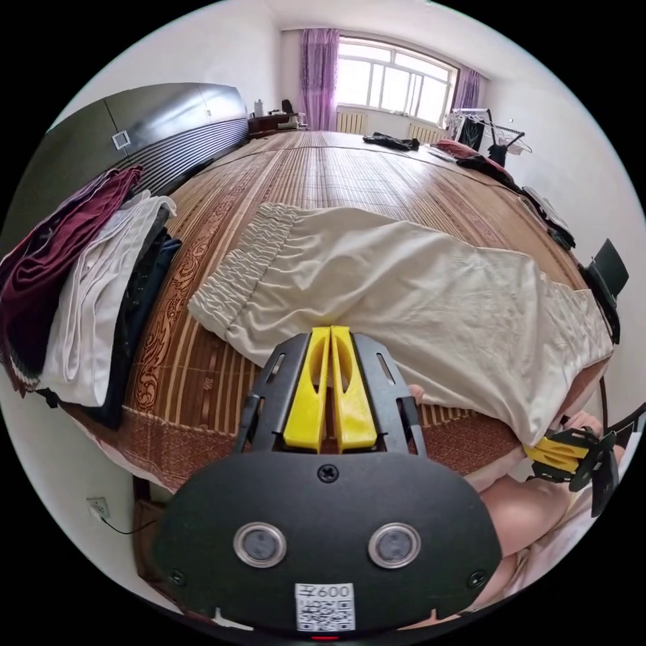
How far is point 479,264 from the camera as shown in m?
0.567

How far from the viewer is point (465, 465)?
10.45 inches

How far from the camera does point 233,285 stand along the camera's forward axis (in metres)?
0.365

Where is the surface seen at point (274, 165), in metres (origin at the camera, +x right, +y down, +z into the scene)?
(-0.354, -1.091, 0.961)

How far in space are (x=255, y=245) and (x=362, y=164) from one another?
4.004ft

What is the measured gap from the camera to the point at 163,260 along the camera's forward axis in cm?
44.2

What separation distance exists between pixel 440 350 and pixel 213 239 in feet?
2.470

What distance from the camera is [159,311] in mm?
397

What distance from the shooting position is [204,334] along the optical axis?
37.5 centimetres

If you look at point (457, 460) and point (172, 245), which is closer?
point (457, 460)

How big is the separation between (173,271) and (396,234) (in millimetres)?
712

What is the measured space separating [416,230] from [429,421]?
587 mm

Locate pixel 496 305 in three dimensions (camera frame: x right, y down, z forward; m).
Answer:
(0.541, -0.078, 0.466)

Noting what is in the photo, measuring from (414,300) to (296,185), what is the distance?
822mm

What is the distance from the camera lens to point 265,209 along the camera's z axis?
1.503ft

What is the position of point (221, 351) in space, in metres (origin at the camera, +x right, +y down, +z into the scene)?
(-0.223, 0.045, 0.363)

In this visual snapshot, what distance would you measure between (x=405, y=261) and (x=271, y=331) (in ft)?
1.283

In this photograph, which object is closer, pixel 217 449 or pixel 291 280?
pixel 217 449

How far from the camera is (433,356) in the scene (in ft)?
1.189

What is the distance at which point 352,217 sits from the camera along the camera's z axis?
1.712 feet
